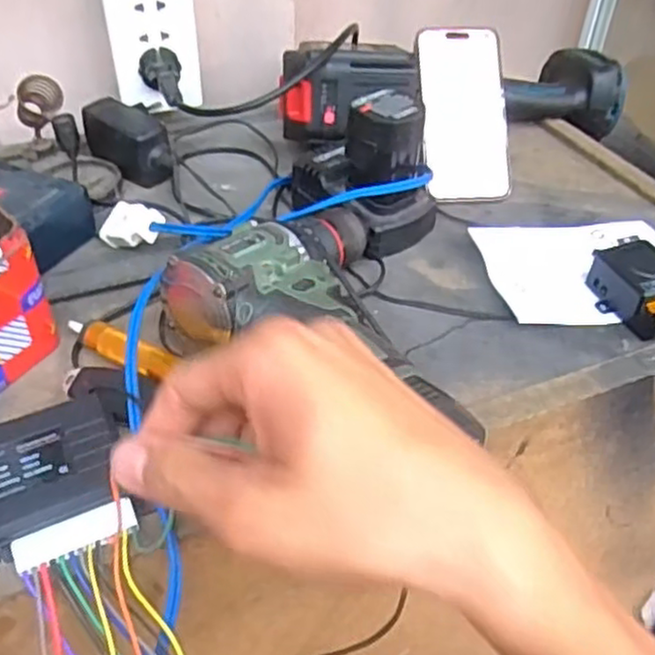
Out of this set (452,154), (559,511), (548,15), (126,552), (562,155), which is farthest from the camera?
(548,15)

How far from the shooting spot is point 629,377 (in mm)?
405

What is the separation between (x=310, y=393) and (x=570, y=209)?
409 mm

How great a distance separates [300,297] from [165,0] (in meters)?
0.320

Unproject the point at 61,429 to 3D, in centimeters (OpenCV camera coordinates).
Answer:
(-12.8, 4.9, 33.6)

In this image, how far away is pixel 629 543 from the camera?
1.944 ft

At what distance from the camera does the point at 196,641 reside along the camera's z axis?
1.244 feet

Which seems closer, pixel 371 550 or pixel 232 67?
pixel 371 550

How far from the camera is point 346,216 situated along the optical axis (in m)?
0.468

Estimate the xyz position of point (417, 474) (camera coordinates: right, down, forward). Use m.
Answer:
(0.027, 0.043, 0.205)

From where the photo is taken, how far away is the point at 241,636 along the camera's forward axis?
40.7 centimetres

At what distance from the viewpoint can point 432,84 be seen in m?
0.570

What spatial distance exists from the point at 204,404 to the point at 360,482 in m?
0.073

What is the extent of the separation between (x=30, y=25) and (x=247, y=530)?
531 mm

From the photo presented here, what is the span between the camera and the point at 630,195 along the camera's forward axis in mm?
566

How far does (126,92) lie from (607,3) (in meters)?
0.573

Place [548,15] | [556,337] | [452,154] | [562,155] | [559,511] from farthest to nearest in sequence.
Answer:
[548,15] → [562,155] → [452,154] → [559,511] → [556,337]

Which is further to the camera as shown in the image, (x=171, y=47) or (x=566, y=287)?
(x=171, y=47)

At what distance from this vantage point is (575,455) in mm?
443

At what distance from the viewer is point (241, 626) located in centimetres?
39.8

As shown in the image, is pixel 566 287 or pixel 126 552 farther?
pixel 566 287

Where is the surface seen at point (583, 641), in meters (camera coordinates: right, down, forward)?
(0.075, 0.093, 0.205)

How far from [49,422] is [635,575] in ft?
1.814
